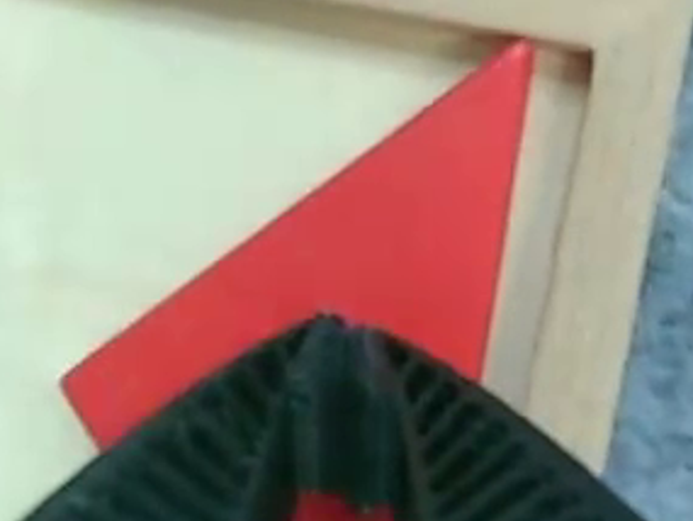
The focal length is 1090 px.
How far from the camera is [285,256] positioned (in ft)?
0.403

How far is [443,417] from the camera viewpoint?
0.344 ft

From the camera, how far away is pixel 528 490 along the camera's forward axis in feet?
0.318

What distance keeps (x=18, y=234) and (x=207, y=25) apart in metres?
0.035

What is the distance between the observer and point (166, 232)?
136 millimetres

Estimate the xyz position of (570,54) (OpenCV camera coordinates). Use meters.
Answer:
(0.025, -0.023, 0.119)

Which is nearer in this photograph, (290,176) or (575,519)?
(575,519)

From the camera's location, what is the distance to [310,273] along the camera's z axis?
12.2cm

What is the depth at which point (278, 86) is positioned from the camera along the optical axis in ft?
0.429

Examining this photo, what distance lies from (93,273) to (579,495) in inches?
2.73

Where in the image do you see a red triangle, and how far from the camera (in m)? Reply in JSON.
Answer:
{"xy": [395, 230], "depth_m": 0.119}

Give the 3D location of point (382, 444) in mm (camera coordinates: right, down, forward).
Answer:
(4, 18, 109)

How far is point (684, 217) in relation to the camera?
4.82 inches

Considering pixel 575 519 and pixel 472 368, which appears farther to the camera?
pixel 472 368

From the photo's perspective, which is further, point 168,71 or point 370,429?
point 168,71

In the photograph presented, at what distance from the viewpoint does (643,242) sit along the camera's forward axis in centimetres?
11.6
